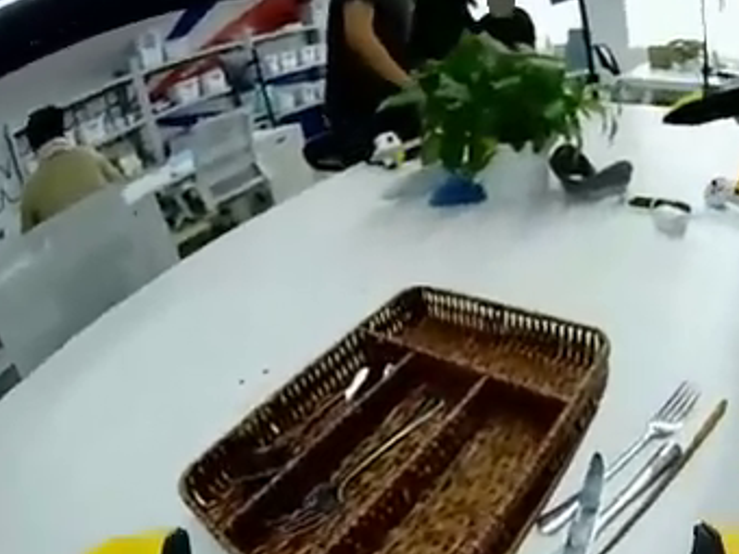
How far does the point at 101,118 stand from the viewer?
4.18 m

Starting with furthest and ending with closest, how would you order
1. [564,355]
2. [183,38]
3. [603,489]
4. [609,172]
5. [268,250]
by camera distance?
1. [183,38]
2. [268,250]
3. [609,172]
4. [564,355]
5. [603,489]

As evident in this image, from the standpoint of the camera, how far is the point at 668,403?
347 millimetres

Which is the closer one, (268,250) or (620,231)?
(620,231)

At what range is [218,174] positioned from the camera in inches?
102.72

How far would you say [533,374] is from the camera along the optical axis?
0.42 meters

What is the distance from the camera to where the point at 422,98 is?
2.534ft

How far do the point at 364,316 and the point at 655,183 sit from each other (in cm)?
67.7

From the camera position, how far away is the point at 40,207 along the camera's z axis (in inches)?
65.67

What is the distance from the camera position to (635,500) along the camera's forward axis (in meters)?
0.28

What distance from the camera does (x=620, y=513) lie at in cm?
27.1

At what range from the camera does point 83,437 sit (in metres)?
0.53

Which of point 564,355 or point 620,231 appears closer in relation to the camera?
point 564,355

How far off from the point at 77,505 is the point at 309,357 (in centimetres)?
35.5

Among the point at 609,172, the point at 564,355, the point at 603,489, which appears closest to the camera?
the point at 603,489

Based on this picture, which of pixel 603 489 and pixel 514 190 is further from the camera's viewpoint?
pixel 514 190

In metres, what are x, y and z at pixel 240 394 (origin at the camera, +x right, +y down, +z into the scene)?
(-0.159, 0.137, 0.528)

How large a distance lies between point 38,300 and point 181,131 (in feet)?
14.27

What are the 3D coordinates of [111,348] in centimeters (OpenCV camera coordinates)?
(-48.2, 11.5, 74.9)

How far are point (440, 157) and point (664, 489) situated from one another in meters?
0.64

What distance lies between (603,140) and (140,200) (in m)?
2.59

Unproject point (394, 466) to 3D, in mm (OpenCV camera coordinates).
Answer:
(20, 162, 370)

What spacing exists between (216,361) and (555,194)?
2.236ft
